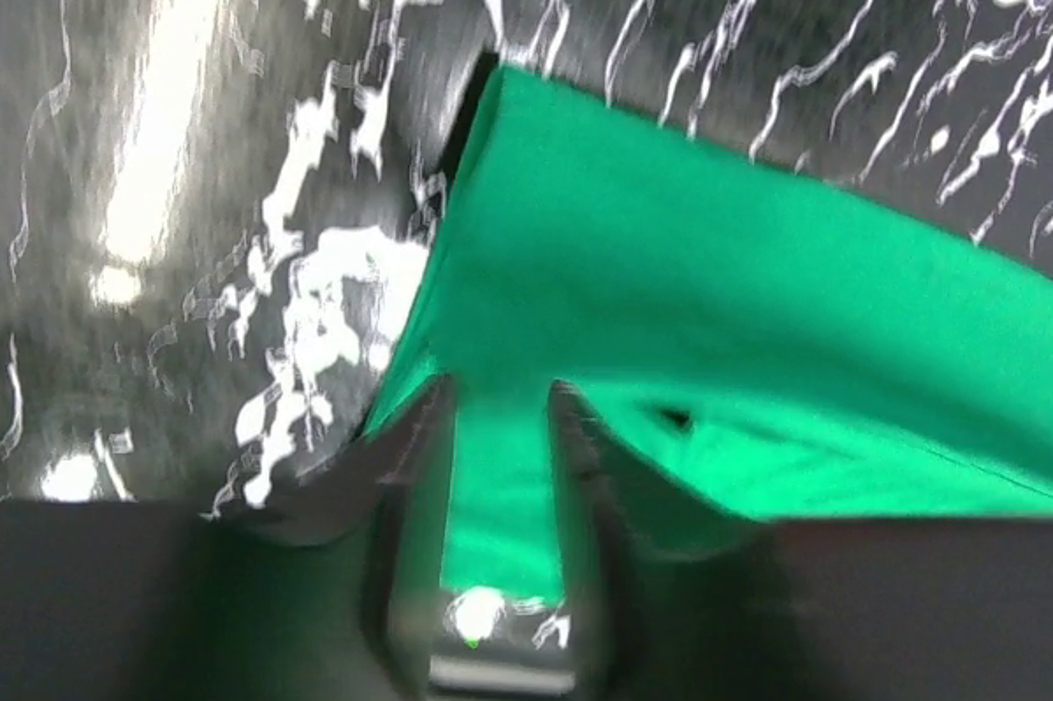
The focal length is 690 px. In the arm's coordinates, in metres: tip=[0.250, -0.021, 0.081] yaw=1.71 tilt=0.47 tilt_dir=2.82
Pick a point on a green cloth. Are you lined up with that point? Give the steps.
Green cloth: at (864, 364)
Where the gripper would land: (452, 269)
Gap right in the picture ≈ 0.158 m
Gap up in the picture ≈ -0.050 m
Picture right, in the arm's axes = (cos(yaw), sin(yaw)) = (cos(1.71), sin(1.71)) = (-0.139, 0.990)
Picture up, in the arm's axes = (-sin(yaw), cos(yaw)) = (-0.990, -0.139)
Move = gap right · picture right + gap up · picture up = 0.158 · (-0.139, 0.990) + (-0.050) · (-0.990, -0.139) = (0.028, 0.163) m
Goal = tip + move = (0.250, -0.021) + (0.028, 0.163) = (0.278, 0.142) m
Length of the move = √(0.028² + 0.163²) = 0.165 m
Lined up (within 0.02 m)? 0.165 ≥ 0.02, so no
